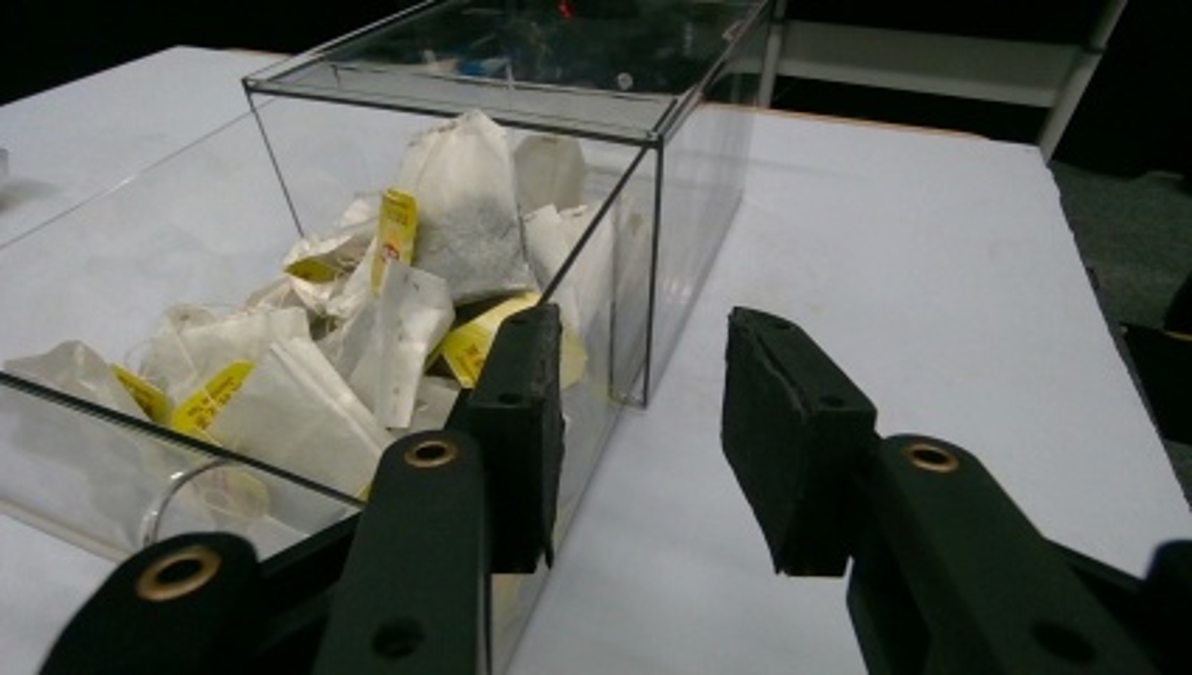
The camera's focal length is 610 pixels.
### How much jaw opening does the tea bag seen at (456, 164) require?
2.7 centimetres

